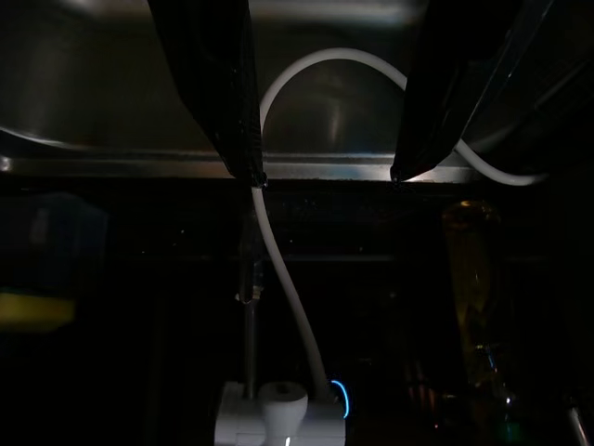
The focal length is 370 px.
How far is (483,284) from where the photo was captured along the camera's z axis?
0.439 metres

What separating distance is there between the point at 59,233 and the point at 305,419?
33.1cm

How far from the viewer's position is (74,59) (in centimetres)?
38.6

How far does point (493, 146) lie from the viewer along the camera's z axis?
0.376m

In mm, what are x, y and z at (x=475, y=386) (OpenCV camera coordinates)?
(199, 173, 404)

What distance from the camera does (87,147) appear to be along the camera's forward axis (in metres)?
0.380

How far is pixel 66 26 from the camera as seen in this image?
38.7cm

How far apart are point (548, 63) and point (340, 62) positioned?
0.207m

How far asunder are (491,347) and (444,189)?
189 millimetres

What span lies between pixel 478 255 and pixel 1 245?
534 mm

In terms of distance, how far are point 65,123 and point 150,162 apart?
9.1 centimetres

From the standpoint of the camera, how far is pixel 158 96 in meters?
0.400

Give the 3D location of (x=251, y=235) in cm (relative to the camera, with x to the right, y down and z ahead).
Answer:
(-4.7, 0.6, 38.8)

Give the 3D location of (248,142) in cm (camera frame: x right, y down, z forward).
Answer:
(-1.2, -2.1, 8.8)

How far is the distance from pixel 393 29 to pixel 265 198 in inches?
9.75

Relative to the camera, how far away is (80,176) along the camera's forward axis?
0.394 meters

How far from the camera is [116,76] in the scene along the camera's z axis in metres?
0.398

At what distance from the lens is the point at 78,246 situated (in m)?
0.408
